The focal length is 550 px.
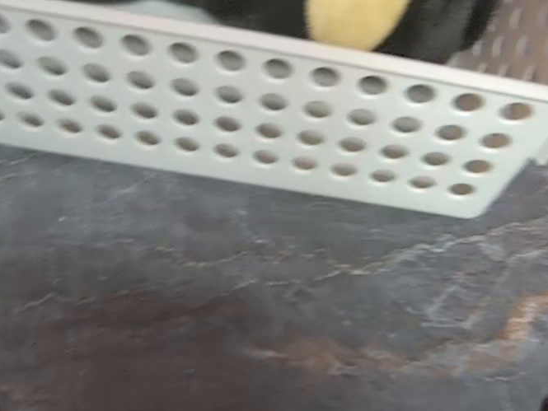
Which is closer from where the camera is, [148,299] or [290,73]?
[290,73]

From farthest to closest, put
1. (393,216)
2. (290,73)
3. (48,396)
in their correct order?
(393,216) > (48,396) > (290,73)

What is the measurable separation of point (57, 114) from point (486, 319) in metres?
0.170

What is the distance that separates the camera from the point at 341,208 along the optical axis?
226 mm

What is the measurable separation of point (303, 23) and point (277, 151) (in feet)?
0.155

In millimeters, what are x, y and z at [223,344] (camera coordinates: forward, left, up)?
(198, 17, -42)

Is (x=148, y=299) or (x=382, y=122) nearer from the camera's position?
(x=382, y=122)

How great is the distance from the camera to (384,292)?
212mm

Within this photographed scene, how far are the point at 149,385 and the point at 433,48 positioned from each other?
0.150 meters

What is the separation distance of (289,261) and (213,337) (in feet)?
0.124

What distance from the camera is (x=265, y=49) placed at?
153 mm

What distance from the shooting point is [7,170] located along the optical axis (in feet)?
0.721

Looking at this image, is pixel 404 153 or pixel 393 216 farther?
pixel 393 216

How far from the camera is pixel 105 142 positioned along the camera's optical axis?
0.675 ft

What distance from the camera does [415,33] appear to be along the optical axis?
20.1 centimetres

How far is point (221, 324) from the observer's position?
20.1 cm

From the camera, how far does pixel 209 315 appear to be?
0.662 ft

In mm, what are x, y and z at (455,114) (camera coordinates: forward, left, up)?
(167, -55, 27)

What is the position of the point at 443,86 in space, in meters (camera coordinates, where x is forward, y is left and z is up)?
(0.158, -0.049, 0.033)

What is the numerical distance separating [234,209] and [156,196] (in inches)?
1.23

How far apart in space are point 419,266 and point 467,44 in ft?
0.287

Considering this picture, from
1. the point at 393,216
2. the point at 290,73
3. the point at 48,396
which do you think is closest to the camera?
the point at 290,73

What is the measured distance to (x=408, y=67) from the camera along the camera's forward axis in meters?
0.152
